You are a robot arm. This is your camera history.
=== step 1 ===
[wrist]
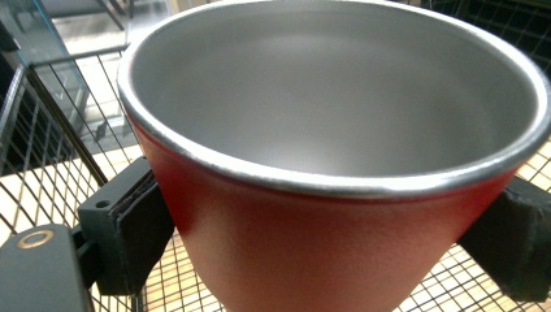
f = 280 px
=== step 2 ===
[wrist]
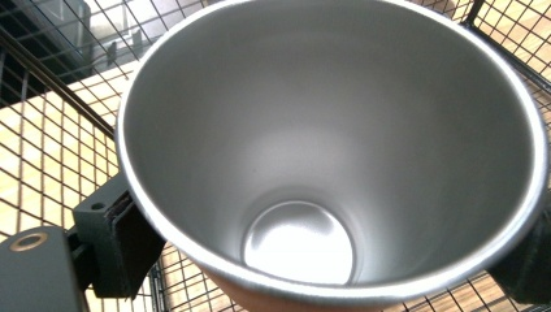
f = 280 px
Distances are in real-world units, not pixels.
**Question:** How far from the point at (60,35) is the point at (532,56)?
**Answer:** 140.3 centimeters.

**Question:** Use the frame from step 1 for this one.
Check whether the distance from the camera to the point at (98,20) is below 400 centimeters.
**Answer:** Yes.

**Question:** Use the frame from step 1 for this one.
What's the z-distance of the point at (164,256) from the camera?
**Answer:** 23.8 centimeters.

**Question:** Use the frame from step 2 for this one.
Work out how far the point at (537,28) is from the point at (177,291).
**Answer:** 37.1 centimeters.

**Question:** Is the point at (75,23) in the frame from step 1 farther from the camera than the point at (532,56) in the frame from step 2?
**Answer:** Yes.

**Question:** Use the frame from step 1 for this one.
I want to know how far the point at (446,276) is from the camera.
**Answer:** 21.8 centimeters.

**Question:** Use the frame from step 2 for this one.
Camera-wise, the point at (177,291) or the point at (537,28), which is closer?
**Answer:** The point at (177,291).

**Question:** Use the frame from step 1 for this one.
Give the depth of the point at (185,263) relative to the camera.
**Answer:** 23.4 centimeters.

